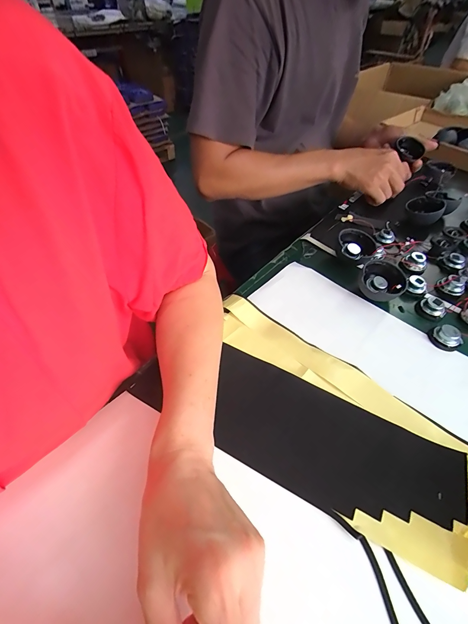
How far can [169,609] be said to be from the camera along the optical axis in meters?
0.171

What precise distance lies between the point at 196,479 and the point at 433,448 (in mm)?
235

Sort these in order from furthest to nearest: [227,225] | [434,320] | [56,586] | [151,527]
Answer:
1. [227,225]
2. [434,320]
3. [56,586]
4. [151,527]

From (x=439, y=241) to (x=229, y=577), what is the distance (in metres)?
0.558

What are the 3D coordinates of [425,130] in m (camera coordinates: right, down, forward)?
(0.638, -0.602, 0.990)

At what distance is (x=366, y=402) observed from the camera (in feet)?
1.044

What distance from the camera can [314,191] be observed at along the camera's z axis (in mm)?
739

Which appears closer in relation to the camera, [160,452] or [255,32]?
[160,452]

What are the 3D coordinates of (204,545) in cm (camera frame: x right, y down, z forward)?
(-1.7, 13.1, 16.7)

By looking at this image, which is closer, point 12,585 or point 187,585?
point 187,585

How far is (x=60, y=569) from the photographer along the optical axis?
22.1 centimetres

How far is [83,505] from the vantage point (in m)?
0.249

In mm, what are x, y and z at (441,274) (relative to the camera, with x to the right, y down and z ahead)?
(337, -61, 483)

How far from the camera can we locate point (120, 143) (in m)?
0.201

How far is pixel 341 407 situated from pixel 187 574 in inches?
8.33

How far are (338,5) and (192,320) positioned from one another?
2.115 feet

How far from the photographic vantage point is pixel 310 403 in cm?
31.5

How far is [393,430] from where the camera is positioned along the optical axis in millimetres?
301

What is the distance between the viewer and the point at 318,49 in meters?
0.543

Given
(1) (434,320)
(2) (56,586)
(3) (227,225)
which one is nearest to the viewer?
(2) (56,586)

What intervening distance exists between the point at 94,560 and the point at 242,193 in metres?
0.556

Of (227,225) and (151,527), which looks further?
(227,225)

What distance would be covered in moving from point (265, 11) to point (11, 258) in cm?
54.4
